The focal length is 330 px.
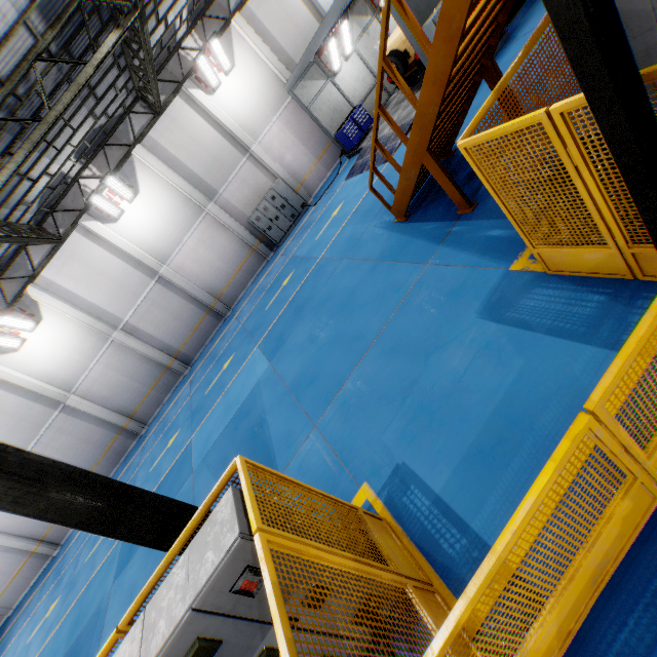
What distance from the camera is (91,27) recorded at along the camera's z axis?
9.56 metres

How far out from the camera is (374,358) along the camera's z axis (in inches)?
249

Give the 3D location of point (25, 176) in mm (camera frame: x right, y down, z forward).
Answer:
(-10468, -5261, 11336)

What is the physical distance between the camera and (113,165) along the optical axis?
15.4 metres

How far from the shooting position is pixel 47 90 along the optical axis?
381 inches

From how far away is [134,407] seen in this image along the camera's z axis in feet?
58.9

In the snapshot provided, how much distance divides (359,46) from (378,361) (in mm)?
18095

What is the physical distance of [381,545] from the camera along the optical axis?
3535mm

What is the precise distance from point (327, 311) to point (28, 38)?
32.0 ft

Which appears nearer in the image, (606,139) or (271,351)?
(606,139)

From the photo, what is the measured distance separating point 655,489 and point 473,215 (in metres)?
5.29

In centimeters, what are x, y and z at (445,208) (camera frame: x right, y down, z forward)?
(264, -271, 745)

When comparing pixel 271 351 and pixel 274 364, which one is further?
pixel 271 351

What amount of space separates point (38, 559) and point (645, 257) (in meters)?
27.2

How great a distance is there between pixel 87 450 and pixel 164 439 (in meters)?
6.77

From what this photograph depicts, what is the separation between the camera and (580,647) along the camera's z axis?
2.47 m

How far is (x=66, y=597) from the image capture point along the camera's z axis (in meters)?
12.4

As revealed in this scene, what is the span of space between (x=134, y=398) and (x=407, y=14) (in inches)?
769

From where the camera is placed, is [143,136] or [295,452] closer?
[295,452]

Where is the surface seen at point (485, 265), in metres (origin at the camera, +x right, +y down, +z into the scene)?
(2.61, -1.05, 5.48)

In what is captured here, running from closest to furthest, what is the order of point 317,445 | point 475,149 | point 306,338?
point 475,149, point 317,445, point 306,338

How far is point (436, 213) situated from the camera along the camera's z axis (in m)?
7.62

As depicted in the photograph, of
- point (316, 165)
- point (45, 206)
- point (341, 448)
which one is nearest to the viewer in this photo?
point (341, 448)
